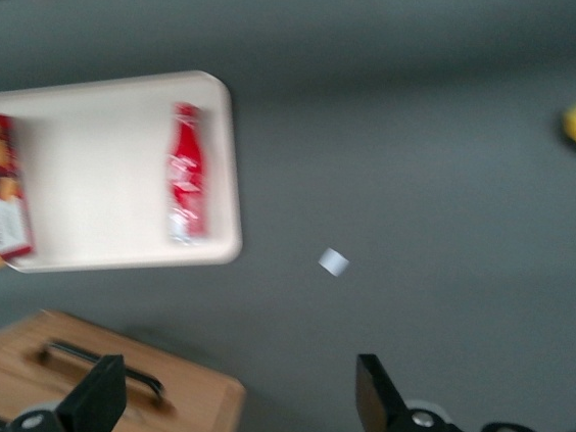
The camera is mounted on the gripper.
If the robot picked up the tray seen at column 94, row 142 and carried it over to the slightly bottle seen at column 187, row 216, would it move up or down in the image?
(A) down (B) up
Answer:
(A) down
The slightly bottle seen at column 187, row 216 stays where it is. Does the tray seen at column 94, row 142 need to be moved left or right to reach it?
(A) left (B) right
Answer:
(B) right
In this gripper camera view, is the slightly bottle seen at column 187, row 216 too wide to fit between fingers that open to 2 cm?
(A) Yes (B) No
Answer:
(A) Yes
